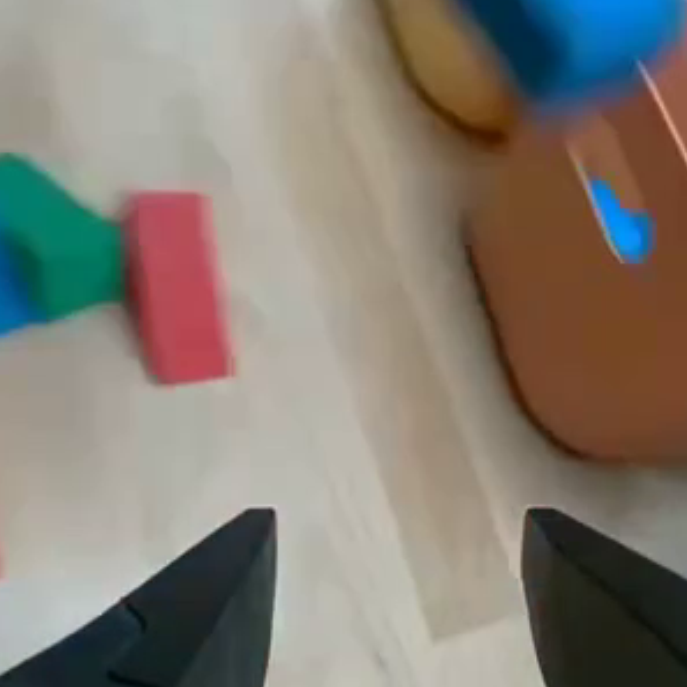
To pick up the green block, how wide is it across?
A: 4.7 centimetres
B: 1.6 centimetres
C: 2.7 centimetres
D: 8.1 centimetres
C
